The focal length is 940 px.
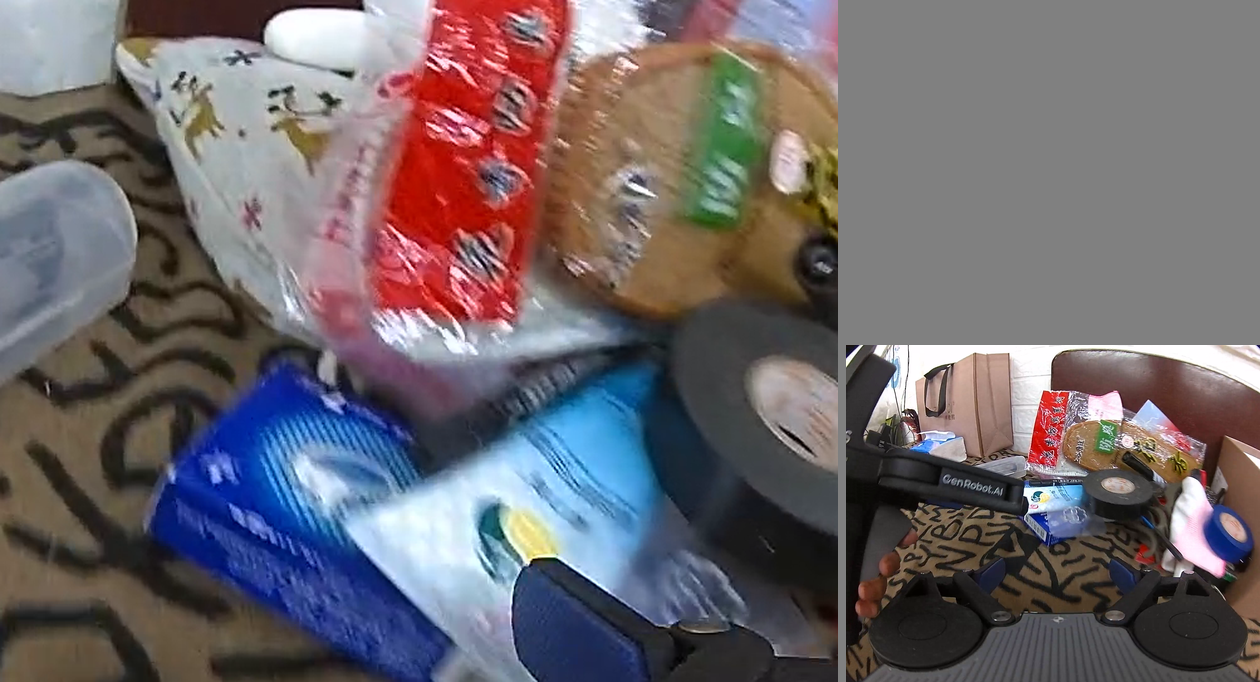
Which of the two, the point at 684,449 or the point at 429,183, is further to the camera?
the point at 684,449

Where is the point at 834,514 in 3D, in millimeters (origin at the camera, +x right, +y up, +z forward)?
(92, -37, 189)

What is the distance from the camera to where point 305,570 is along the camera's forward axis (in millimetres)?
172

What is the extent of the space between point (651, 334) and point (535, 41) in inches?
3.40

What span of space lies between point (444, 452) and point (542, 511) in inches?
0.94

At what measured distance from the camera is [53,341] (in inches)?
8.97

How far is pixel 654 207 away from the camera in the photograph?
0.695 ft

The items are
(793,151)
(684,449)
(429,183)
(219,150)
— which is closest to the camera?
(429,183)

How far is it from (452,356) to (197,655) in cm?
8.0

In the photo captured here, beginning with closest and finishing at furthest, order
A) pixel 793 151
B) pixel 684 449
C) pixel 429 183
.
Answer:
1. pixel 429 183
2. pixel 684 449
3. pixel 793 151

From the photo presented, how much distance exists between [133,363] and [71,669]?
0.089m

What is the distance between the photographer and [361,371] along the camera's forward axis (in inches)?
7.67

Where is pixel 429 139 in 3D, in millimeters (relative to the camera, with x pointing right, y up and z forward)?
(3, 38, 177)

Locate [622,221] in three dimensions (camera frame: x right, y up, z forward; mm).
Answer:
(46, 26, 206)

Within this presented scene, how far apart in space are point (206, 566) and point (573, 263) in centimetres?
10.0

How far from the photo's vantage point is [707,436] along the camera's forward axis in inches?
7.74

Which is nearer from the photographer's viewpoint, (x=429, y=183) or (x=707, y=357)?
(x=429, y=183)

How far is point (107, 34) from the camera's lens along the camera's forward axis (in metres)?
0.360

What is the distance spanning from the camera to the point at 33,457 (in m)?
0.202

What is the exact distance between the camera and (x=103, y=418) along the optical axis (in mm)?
217

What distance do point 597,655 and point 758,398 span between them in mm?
120

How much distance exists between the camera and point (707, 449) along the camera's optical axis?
196mm

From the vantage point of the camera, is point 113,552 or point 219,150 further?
point 219,150
